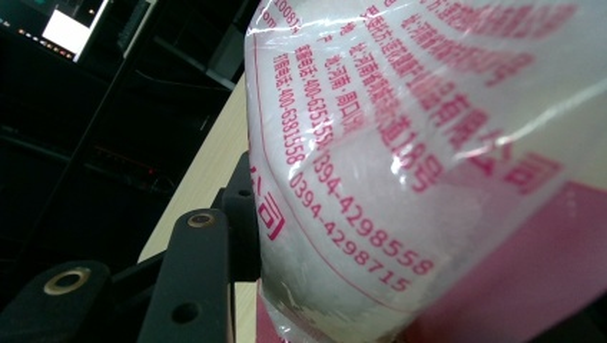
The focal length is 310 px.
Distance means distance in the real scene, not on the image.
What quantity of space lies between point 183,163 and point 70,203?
0.694 meters

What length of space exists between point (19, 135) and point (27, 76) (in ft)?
0.994

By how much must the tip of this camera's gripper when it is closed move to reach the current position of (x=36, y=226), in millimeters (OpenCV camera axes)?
(-1014, 204, 1047)

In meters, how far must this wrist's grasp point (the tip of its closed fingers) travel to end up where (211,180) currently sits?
0.349

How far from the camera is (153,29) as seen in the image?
1044 millimetres

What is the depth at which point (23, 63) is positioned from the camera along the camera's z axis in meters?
1.470

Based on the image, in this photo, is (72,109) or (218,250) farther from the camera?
(72,109)

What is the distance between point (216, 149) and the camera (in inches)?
18.14

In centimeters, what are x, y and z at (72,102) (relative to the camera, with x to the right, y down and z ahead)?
(-120.4, -36.3, 160.4)

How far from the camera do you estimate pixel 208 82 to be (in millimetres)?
1655

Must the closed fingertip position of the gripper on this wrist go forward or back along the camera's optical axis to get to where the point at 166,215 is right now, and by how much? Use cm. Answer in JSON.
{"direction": "forward", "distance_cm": 39.5}

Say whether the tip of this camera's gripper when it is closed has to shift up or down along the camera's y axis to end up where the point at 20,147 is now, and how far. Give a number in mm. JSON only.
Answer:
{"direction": "up", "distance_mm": 107}

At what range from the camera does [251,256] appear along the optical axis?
0.280ft

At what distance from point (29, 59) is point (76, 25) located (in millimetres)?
278

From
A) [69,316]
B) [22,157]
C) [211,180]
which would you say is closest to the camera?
[69,316]

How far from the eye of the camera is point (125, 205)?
134.0 centimetres

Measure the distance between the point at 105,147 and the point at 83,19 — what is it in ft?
2.132

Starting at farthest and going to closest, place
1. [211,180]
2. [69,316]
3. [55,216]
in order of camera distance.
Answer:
[55,216] > [211,180] > [69,316]

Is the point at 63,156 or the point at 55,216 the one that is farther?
the point at 63,156

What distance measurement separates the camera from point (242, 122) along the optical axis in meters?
0.431

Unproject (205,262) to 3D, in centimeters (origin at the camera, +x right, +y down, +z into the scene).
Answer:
(-2.0, 1.9, 6.4)

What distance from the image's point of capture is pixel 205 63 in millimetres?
1580

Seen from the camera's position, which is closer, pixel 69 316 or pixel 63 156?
pixel 69 316

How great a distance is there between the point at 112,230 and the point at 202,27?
3.476 feet

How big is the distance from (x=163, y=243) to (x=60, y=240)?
105.4 centimetres

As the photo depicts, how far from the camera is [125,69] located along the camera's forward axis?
40.70 inches

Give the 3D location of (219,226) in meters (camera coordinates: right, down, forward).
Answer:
(-0.020, 0.013, 0.076)
